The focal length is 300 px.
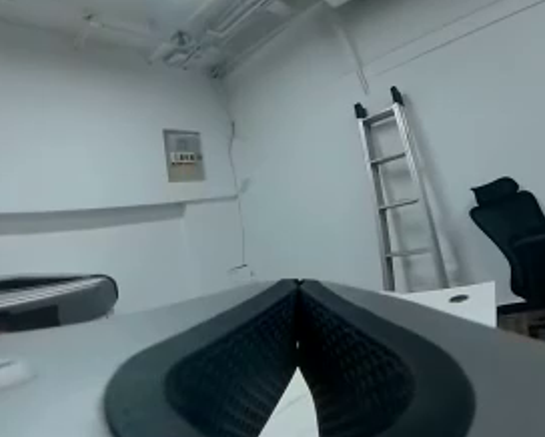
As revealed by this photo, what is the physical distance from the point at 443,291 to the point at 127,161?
2456 millimetres

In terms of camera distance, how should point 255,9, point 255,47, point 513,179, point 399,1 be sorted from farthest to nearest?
point 255,47
point 255,9
point 399,1
point 513,179

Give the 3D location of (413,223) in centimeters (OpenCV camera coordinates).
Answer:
(102.4, 6.9, 209.5)

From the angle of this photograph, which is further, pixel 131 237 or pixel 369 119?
pixel 131 237

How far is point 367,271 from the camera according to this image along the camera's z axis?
7.940 ft

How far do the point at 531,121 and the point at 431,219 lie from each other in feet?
3.01

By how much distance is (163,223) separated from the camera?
8.948 feet

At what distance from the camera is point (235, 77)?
3.09m

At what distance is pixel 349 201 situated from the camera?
2416 mm

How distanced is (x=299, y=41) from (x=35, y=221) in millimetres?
2665

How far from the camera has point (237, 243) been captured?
3223mm

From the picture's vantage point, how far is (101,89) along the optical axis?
2282 mm

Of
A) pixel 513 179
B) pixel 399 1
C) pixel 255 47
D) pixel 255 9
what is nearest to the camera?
pixel 513 179

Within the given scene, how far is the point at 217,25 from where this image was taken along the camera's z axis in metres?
2.36

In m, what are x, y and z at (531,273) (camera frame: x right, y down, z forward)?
(1.335, 0.370, 1.295)

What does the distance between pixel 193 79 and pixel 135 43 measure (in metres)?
0.71

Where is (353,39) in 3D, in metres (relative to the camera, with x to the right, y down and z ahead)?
(0.656, -1.460, 2.124)

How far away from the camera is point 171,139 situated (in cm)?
274.1

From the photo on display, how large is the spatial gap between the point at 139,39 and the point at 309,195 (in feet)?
7.03

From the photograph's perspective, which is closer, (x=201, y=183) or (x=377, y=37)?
(x=377, y=37)

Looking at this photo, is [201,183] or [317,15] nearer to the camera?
[317,15]

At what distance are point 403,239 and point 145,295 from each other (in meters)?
2.13

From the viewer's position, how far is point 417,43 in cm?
178.9
